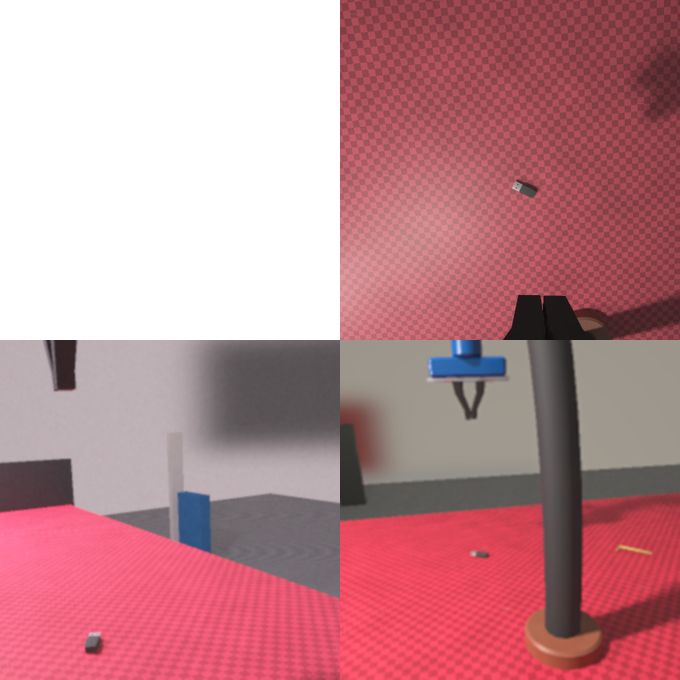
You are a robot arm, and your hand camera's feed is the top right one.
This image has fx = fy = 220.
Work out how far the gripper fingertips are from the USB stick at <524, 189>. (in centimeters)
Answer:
24.7 cm
